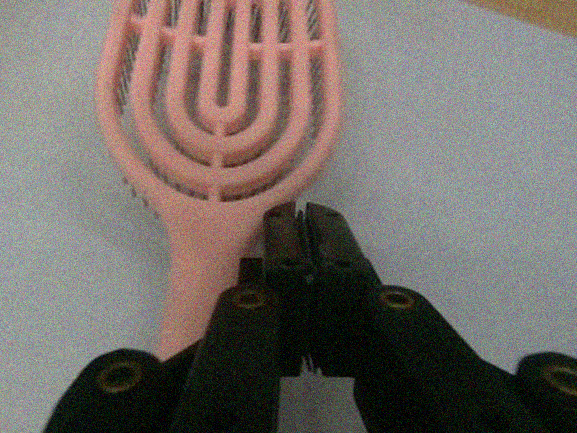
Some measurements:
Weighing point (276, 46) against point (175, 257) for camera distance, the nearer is point (175, 257).
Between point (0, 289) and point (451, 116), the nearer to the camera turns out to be point (0, 289).
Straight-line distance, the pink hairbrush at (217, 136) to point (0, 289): 0.08 metres.
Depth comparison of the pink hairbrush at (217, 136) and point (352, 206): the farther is point (352, 206).
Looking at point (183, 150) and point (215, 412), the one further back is point (183, 150).
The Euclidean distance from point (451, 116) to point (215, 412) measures 0.16 metres.
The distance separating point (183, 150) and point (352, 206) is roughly 0.06 metres.
